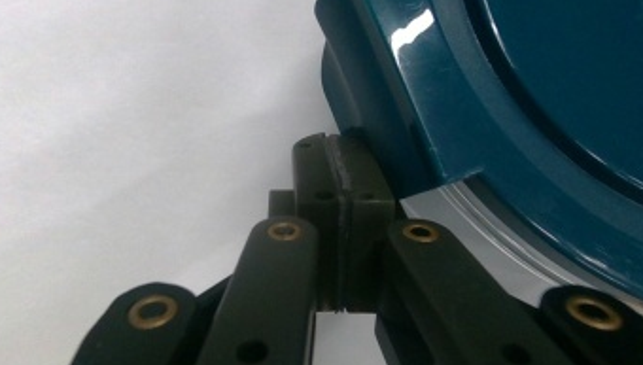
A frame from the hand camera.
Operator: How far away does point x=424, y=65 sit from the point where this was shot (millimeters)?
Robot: 85
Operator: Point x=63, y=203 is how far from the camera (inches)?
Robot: 4.7
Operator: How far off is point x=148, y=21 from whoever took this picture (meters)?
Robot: 0.140
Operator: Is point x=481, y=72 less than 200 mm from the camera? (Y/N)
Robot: Y
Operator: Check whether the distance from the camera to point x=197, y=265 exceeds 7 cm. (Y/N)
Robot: Y
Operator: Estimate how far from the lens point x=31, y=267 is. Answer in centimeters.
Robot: 11.3
